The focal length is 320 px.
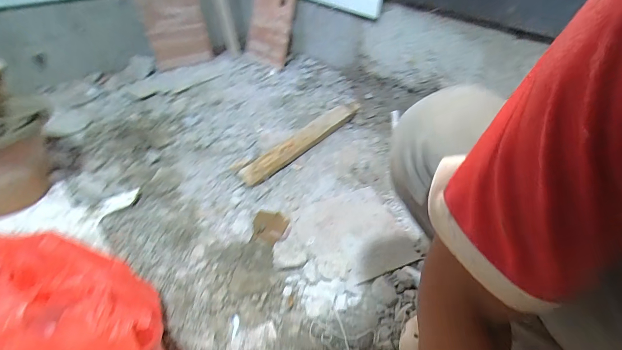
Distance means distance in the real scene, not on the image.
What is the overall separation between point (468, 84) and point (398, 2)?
0.343 m

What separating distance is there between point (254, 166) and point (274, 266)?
13.25 inches

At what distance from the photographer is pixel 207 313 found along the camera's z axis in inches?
23.79

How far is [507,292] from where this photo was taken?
0.208 metres

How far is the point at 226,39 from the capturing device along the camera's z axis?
1.575 meters

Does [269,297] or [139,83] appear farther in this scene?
[139,83]

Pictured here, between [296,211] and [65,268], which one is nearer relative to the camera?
[65,268]

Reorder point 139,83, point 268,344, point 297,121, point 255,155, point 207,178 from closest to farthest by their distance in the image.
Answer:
point 268,344 < point 207,178 < point 255,155 < point 297,121 < point 139,83

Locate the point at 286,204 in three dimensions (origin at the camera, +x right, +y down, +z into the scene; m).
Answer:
(-0.066, 0.080, 0.854)

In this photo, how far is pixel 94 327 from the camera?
1.180ft

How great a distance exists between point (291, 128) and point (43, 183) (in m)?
0.686

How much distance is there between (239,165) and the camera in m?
0.961

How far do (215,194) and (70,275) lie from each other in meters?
0.460

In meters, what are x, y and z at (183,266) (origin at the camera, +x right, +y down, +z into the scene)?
(-0.275, 0.199, 0.686)

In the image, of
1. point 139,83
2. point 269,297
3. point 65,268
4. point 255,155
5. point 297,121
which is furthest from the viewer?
point 139,83

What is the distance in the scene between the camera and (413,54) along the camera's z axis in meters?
1.119

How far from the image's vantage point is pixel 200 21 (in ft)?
4.805

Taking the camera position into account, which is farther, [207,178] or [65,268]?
[207,178]

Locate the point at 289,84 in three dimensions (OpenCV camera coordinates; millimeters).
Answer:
(-89, -375, 1311)

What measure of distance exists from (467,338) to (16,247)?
546 millimetres

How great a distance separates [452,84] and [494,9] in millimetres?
239

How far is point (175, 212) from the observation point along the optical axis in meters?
0.800

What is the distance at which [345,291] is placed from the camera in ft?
2.162
